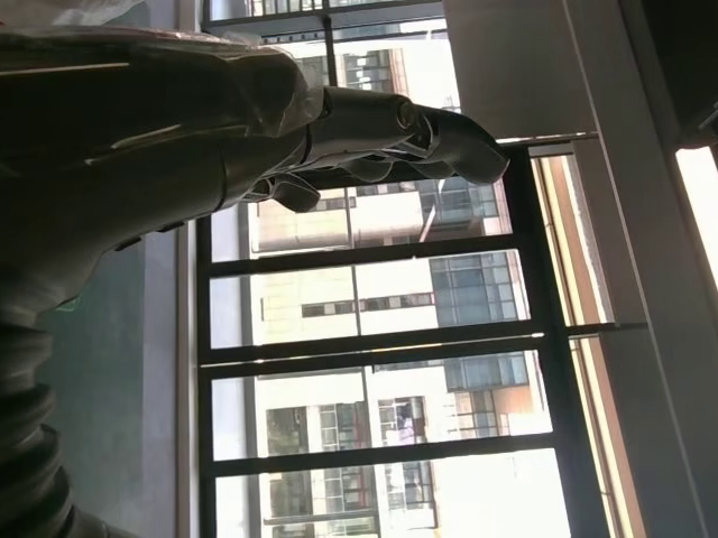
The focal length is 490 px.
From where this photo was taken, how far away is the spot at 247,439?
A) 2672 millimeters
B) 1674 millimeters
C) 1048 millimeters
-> A
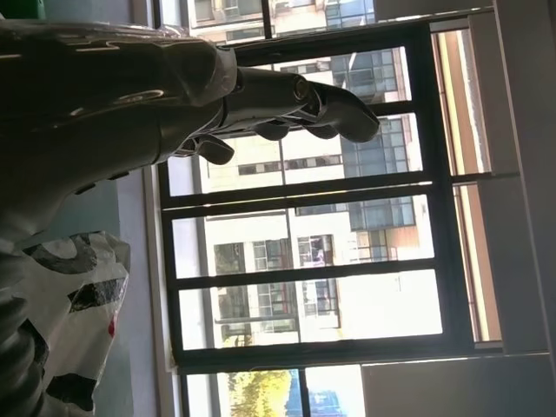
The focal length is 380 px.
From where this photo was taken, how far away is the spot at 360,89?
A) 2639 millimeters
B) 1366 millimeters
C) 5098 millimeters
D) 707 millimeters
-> A
